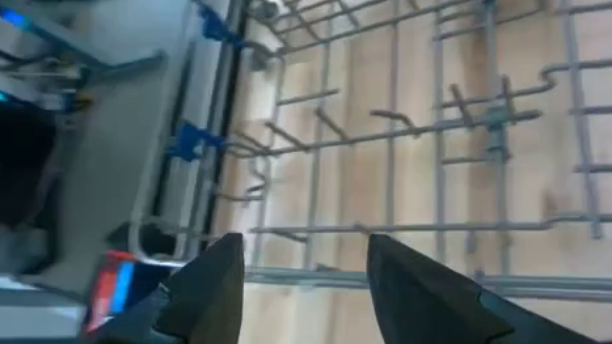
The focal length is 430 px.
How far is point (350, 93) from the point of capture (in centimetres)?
36.8

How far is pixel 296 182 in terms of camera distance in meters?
0.370

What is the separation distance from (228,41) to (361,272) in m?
0.263

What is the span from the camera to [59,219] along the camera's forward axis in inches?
78.76

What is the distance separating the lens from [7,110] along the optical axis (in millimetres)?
1993

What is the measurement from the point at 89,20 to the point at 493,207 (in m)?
2.686

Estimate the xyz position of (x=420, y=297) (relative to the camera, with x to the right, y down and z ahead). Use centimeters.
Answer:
(2.0, 2.3, 7.8)

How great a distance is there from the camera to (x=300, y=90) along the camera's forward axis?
0.395m

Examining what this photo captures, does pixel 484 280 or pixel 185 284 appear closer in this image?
pixel 185 284

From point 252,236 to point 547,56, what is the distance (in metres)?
0.261

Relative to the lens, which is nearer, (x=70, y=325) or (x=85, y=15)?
(x=70, y=325)

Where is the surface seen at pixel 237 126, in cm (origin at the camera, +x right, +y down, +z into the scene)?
(-6.9, -4.6, 42.4)

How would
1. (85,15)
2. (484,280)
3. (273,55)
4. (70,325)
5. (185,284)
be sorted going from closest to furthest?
(185,284)
(484,280)
(273,55)
(70,325)
(85,15)

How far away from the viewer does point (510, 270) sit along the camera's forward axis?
27.4cm

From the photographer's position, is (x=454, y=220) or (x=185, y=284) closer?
(x=185, y=284)

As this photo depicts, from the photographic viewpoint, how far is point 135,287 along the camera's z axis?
1104 mm

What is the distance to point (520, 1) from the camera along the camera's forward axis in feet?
1.039

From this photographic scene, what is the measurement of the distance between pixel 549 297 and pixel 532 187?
0.067m

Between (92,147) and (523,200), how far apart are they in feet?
6.955

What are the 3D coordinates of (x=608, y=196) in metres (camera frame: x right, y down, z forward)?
(0.175, 0.015, 0.261)

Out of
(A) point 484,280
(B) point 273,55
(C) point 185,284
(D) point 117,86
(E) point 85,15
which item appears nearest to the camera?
(C) point 185,284

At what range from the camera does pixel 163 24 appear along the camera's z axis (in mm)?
1993

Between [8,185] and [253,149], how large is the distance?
2.014 meters
